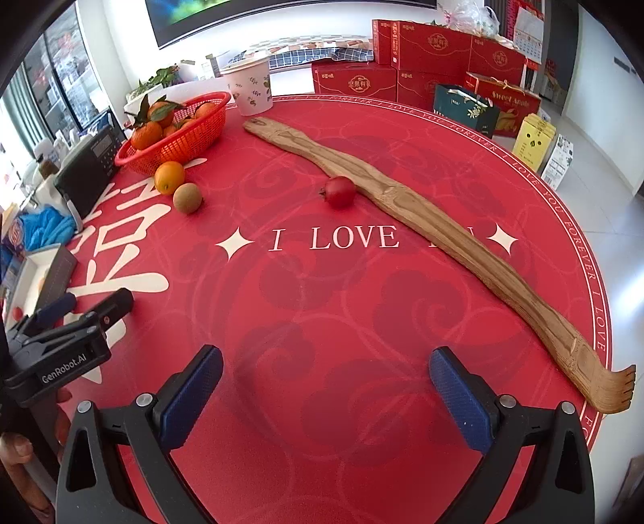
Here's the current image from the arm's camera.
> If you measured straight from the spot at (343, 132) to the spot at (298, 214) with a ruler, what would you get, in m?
0.129 m
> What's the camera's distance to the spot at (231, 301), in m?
0.139 m
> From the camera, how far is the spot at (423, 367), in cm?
10.9 cm
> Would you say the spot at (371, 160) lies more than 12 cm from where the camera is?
Yes
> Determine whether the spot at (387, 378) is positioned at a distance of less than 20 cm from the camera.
Yes
